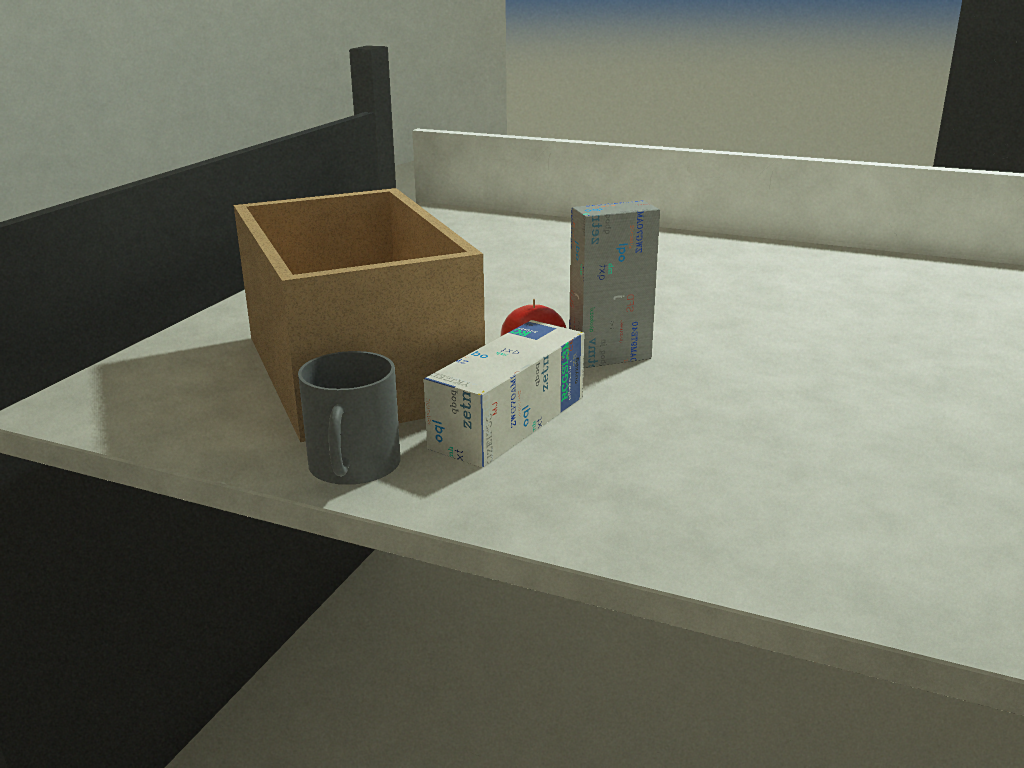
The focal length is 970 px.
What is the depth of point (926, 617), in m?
0.714
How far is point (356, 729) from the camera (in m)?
1.630
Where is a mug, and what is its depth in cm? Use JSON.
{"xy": [350, 416], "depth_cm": 86.4}
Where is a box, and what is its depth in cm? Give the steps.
Position in the image: (503, 392)
Endpoints: (481, 347), (529, 434)
Span in the image = √((529 − 481)² + (434 − 347)²) = 99 px
Physical span ≈ 10.0 cm
Depth = focal length × physical span / span in the image = 970 × 10.0 / 99 = 98.0 cm
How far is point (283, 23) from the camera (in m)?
4.694
